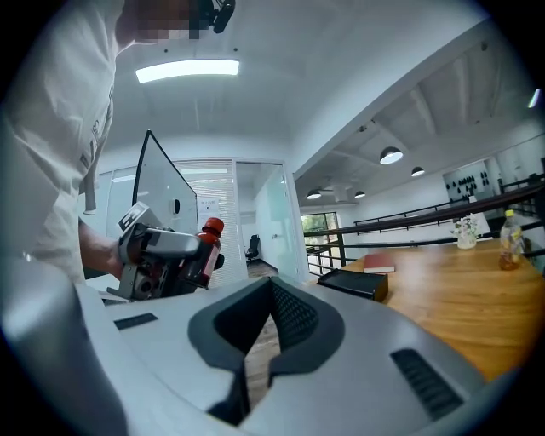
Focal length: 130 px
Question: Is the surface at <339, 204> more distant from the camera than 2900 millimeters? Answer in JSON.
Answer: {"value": true}

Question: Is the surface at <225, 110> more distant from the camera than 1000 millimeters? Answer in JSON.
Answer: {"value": true}

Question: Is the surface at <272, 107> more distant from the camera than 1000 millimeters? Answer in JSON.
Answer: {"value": true}

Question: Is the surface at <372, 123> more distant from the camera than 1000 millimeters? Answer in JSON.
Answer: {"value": true}

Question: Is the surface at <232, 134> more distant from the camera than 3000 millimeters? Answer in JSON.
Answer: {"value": false}

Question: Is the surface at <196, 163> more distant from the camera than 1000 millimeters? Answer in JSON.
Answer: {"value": true}

